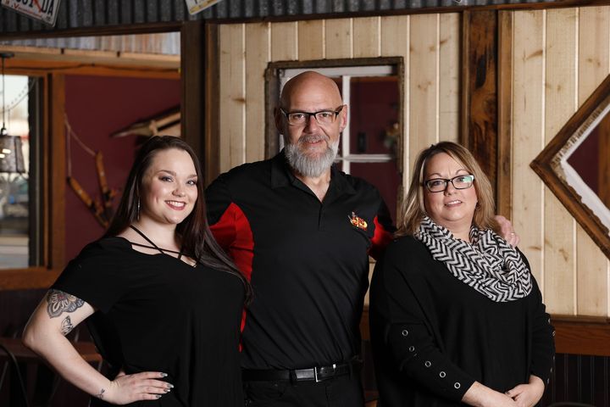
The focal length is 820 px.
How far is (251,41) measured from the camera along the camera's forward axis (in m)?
4.29

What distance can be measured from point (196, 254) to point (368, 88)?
23.0 feet

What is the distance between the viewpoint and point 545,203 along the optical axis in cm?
396

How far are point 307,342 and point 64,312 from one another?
84 centimetres

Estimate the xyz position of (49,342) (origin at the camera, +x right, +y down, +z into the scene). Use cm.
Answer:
(-70, 38, 224)

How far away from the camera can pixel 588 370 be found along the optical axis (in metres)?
4.05

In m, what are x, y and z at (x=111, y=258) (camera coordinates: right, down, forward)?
(-0.55, 0.15, 2.33)

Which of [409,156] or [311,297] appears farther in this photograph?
[409,156]

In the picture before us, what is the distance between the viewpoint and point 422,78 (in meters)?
4.07

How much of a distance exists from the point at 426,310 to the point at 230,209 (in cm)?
76

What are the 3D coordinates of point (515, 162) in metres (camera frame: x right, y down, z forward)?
(1.02, -0.20, 3.97)

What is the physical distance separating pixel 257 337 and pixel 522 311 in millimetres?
882

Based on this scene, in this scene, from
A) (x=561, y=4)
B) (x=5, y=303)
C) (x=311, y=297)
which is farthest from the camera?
(x=5, y=303)

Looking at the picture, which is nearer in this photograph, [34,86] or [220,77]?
[220,77]

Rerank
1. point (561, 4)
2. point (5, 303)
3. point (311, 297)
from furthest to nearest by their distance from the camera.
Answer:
point (5, 303)
point (561, 4)
point (311, 297)

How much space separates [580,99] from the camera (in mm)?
3881

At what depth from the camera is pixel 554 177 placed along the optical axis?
391 centimetres

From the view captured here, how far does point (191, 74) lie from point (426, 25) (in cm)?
127

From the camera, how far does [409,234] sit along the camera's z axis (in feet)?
8.99

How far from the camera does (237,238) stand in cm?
283

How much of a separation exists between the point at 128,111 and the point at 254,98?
12.2 ft

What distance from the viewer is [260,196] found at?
2855 mm

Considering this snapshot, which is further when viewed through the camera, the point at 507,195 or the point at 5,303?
the point at 5,303
